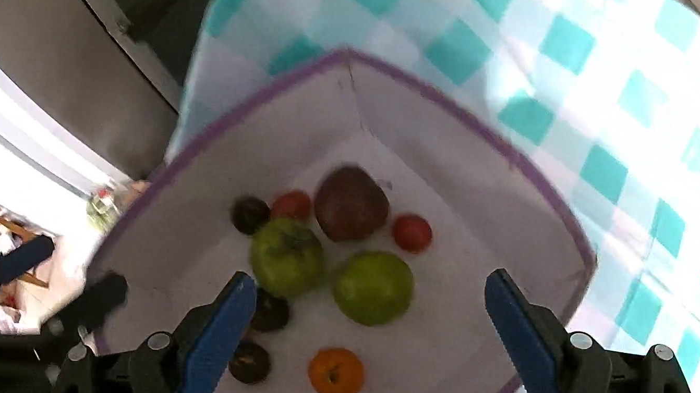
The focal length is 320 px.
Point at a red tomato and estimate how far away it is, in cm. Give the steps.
Pixel: (411, 231)
Edge pixels: (392, 233), (432, 233)
Apparent size = 432 - 392 = 40 px
True size: about 3.5 cm
Distance = focal length * true size / apparent size = 320 * 3.5 / 40 = 28.0 cm
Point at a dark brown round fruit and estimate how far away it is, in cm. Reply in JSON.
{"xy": [249, 214], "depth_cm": 28.8}
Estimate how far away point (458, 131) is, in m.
0.214
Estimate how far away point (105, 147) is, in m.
0.765
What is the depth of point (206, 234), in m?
0.300
